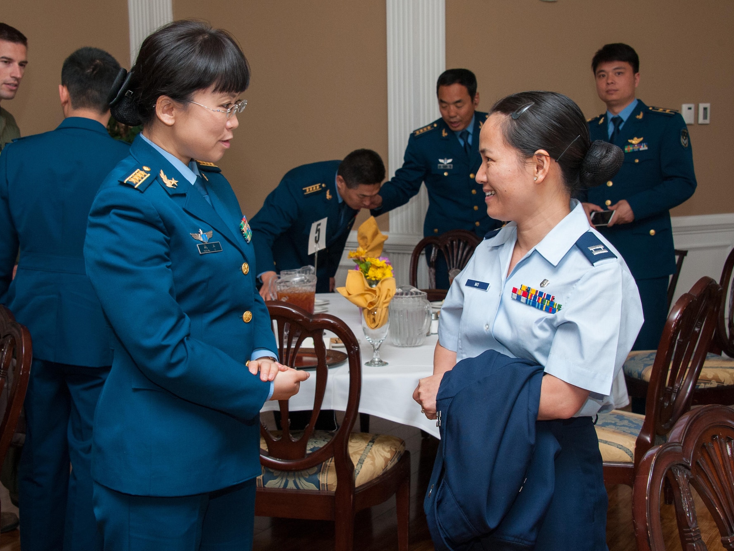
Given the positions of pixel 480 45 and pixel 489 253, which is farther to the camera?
pixel 480 45

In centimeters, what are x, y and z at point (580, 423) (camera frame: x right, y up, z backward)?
(37, -26, -122)

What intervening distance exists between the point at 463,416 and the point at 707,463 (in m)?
0.36

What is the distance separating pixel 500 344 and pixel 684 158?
91.9 inches

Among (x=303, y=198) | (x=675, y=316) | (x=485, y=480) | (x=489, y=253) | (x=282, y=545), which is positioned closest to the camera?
(x=485, y=480)

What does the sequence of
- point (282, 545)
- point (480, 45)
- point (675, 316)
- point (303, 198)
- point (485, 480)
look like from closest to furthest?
point (485, 480), point (675, 316), point (282, 545), point (303, 198), point (480, 45)

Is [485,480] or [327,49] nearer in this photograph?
[485,480]

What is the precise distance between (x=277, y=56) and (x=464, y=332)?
12.1 ft

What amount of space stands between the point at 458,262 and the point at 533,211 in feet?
7.36

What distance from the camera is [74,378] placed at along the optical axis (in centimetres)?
213

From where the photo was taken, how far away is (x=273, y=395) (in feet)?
4.02

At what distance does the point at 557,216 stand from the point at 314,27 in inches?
141

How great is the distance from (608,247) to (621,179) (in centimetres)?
226

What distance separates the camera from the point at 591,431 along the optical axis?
1237 mm

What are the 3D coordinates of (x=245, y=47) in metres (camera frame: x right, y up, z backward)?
(-0.80, 1.50, -4.63)

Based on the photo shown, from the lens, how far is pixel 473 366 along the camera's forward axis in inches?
46.0

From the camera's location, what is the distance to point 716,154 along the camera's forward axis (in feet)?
14.6

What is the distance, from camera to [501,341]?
4.06 feet

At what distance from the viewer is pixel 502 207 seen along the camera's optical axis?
1.26 metres

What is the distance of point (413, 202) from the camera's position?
431 centimetres

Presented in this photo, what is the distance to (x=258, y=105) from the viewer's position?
465 cm

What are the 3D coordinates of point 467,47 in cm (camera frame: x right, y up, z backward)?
(60, 136, -419)

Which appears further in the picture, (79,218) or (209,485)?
(79,218)
